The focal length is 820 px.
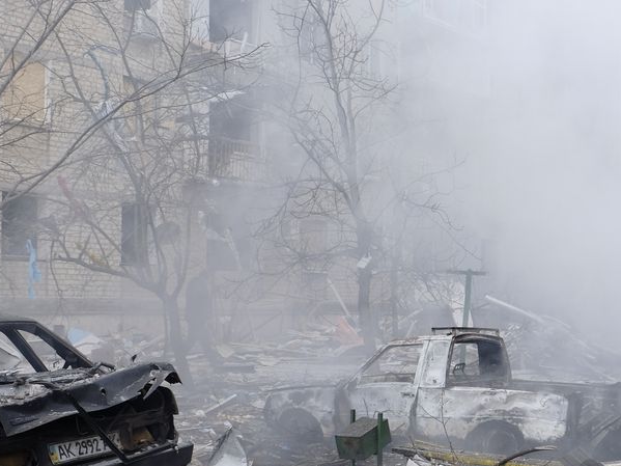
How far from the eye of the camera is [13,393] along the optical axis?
14.4ft

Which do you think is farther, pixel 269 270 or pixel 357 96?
pixel 269 270

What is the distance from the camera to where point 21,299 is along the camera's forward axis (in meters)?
16.7

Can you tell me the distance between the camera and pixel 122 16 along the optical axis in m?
13.6

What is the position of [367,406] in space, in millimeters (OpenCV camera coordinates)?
(539, 1637, 7652)

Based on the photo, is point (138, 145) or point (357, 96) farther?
point (357, 96)

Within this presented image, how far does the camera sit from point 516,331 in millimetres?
14706

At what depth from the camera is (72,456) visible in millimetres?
4407

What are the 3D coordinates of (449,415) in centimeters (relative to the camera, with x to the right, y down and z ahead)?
(123, 162, 711)

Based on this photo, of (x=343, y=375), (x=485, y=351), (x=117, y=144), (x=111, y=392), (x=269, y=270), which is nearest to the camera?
(x=111, y=392)

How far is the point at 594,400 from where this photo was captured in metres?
7.05

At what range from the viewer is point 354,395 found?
25.5 ft

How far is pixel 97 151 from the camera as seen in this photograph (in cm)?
1170

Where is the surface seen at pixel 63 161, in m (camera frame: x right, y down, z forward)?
(-2.43, -0.69, 8.76)

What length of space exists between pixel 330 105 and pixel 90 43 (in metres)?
4.74

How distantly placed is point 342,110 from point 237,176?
4750mm

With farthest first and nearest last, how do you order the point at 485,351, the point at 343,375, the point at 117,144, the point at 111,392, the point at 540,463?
the point at 343,375, the point at 117,144, the point at 485,351, the point at 540,463, the point at 111,392

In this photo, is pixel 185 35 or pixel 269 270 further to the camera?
pixel 269 270

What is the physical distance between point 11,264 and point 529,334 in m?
10.0

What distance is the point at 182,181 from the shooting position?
13.2 metres

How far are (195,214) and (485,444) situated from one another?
41.9ft

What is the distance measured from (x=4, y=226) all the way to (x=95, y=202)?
2.16m

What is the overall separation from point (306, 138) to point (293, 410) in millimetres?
6821
